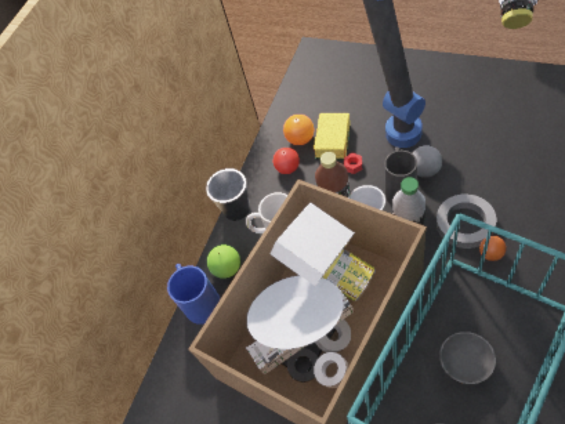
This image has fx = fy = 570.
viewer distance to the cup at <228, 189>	128.9 centimetres.
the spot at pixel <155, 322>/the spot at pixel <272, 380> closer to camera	The spot at pixel <272, 380>.
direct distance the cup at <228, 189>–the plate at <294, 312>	37.6 centimetres.
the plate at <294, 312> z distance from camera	103.0 centimetres.
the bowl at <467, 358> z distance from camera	103.1 centimetres.
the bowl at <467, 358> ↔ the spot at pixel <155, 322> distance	89.4 centimetres.
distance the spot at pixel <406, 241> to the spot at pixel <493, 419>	34.1 centimetres.
